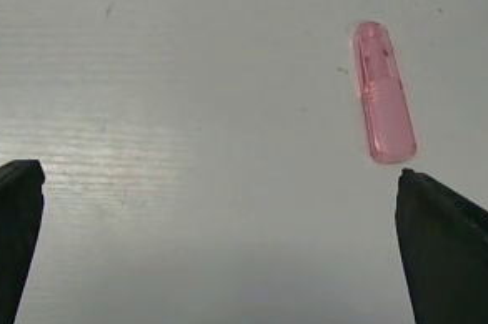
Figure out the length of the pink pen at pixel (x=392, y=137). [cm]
That's around 8.6 cm.

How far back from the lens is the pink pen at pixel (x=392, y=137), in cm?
Around 38.0 cm.

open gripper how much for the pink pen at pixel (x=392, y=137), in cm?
roughly 2.6 cm

